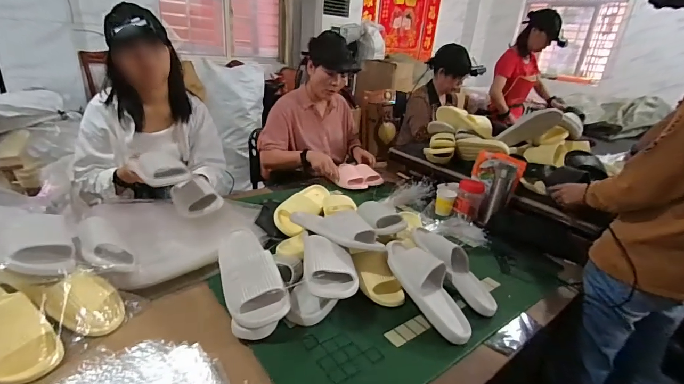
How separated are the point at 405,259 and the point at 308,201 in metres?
0.379

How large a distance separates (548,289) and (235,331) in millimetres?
876

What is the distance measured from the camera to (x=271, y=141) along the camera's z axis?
166.4 centimetres

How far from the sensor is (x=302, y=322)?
0.707m

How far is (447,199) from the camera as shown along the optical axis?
1355mm

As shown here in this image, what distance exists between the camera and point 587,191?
1.062 m

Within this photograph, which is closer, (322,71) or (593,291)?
(593,291)

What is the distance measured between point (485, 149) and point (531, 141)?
360 mm

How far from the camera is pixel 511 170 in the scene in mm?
1282

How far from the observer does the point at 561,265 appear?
1.122 meters

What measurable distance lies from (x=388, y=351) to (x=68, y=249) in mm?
649

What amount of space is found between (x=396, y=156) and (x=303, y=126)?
0.522 meters

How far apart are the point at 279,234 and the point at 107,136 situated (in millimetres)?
681

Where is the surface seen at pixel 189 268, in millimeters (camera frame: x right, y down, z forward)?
(-366, 184, 846)

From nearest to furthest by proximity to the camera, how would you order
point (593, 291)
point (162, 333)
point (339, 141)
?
point (162, 333) → point (593, 291) → point (339, 141)

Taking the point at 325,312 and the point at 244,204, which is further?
the point at 244,204

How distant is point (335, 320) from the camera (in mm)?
739

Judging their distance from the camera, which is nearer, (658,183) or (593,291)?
(658,183)

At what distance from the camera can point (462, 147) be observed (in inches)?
61.85

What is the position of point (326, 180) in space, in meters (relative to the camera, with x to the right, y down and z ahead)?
(-0.066, -0.052, 1.539)

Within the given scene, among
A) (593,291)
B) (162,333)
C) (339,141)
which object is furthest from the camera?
(339,141)

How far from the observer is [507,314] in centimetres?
84.8

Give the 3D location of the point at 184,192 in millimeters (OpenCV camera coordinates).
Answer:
(-448, 2, 1001)
